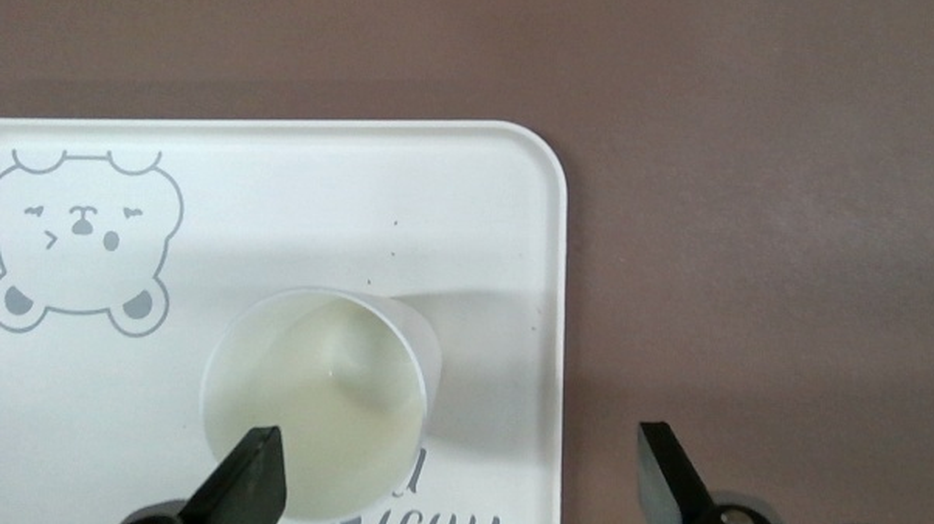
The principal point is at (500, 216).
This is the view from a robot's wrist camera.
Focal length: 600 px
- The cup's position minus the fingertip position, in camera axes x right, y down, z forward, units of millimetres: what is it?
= (-65, 10, 113)
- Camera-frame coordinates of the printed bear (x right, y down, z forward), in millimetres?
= (-202, 4, 292)
